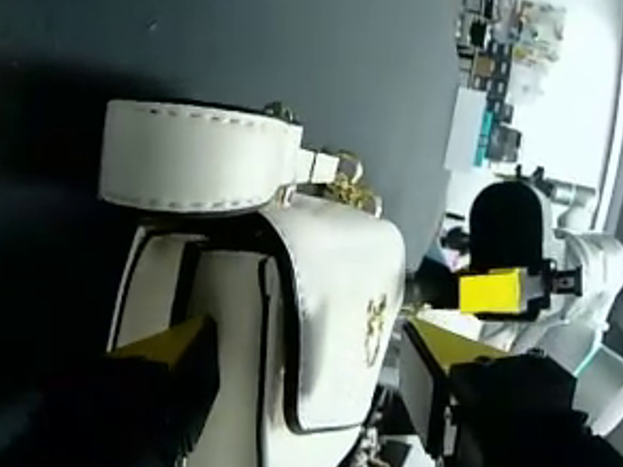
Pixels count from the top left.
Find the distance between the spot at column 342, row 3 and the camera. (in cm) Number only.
22.5
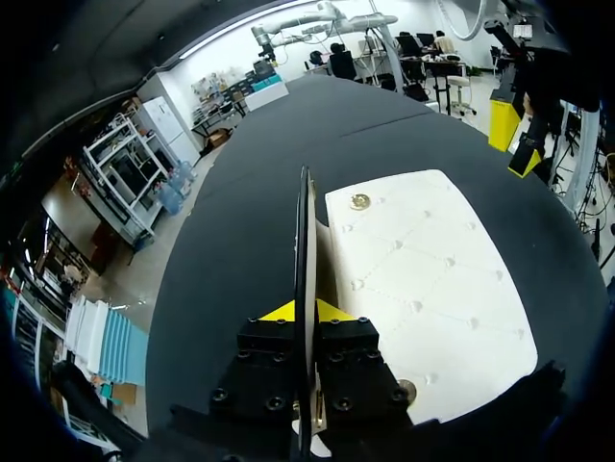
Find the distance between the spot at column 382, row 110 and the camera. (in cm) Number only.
45.4
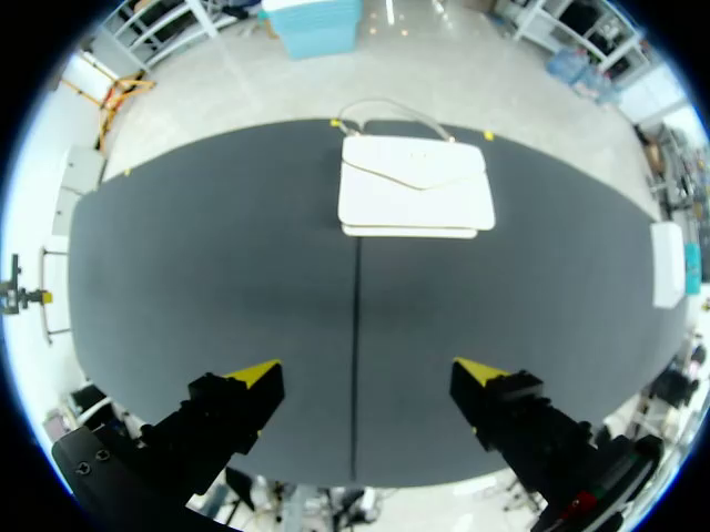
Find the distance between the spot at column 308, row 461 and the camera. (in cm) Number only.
32.8
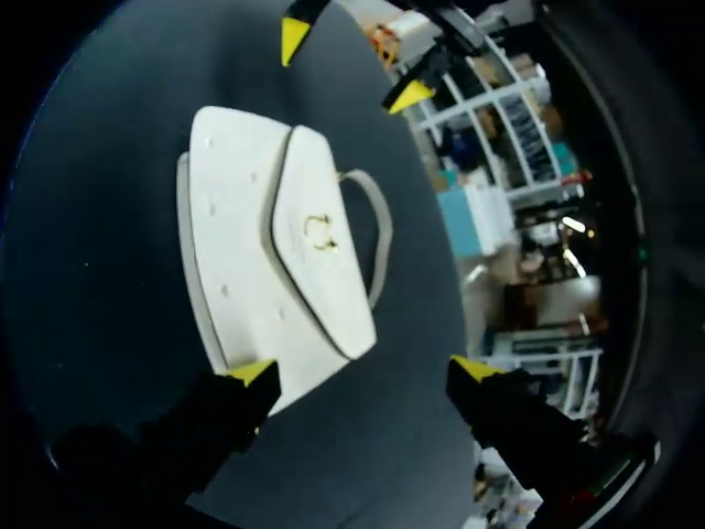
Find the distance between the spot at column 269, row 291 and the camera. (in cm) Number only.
13.0
